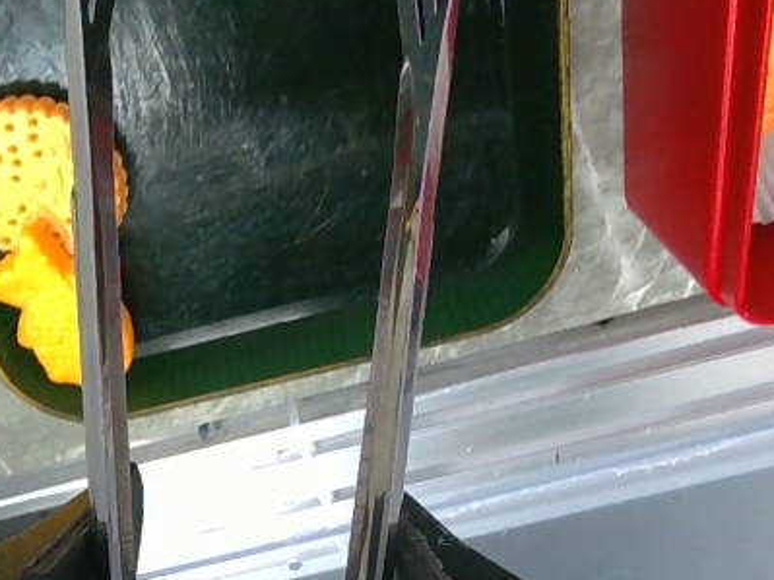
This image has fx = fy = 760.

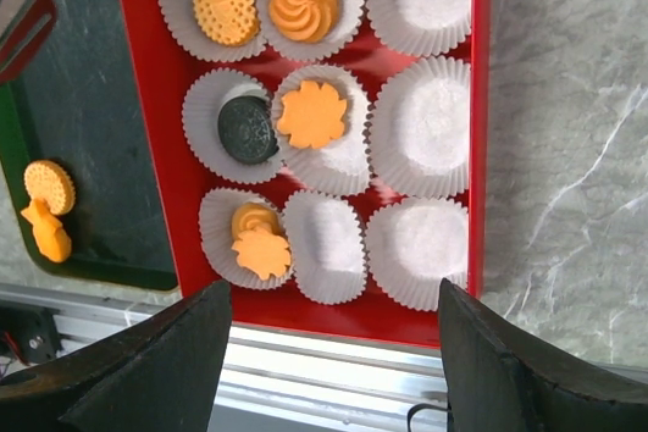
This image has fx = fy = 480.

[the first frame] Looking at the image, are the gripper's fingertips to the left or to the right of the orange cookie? Right
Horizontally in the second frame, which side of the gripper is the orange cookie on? Left
